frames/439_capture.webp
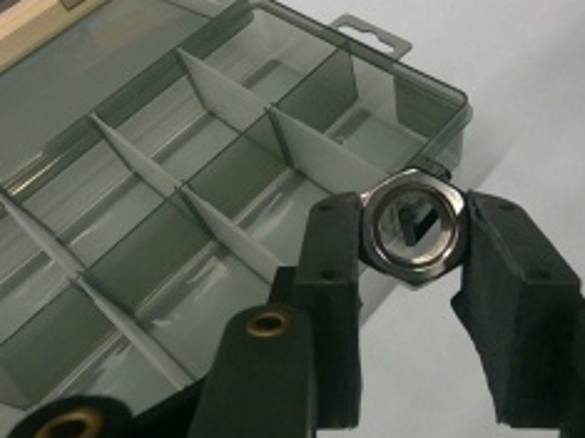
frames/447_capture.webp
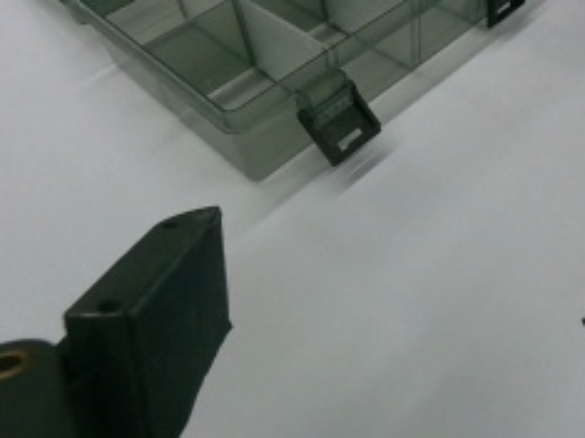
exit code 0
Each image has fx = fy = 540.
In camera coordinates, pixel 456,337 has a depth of seventeen centimetres.
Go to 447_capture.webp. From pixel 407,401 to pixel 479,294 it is four centimetres.
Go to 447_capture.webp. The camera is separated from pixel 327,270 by twenty centimetres.
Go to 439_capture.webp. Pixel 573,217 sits twenty-one centimetres from the camera.
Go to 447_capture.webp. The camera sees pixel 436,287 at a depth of nineteen centimetres.
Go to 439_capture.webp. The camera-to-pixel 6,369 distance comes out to twenty centimetres.
